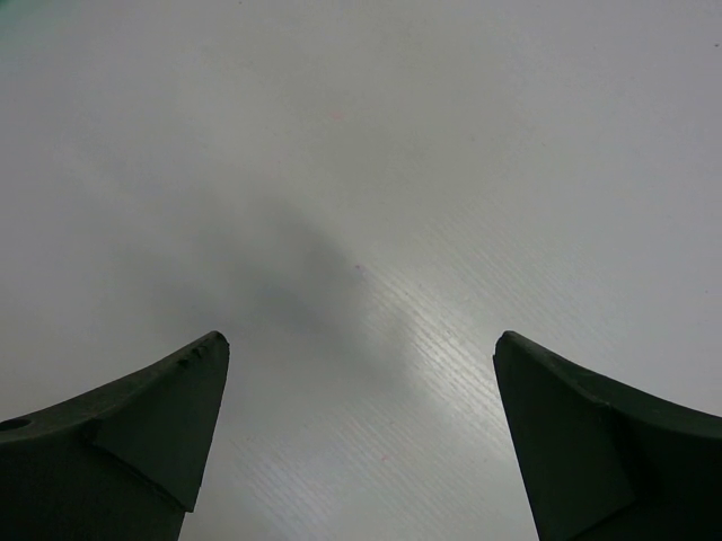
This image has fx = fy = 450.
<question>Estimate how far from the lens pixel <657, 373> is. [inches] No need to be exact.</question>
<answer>roughly 12 inches</answer>
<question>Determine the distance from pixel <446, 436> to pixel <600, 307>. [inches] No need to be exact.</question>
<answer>roughly 6 inches</answer>
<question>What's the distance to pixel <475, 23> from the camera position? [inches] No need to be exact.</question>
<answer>roughly 12 inches</answer>
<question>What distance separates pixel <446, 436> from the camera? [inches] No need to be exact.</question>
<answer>roughly 12 inches</answer>
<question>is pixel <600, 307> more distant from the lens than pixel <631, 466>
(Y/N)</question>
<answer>Y</answer>
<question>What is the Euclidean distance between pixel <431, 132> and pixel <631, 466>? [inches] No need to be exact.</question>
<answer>roughly 11 inches</answer>
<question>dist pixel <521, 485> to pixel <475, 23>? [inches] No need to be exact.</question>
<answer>roughly 13 inches</answer>
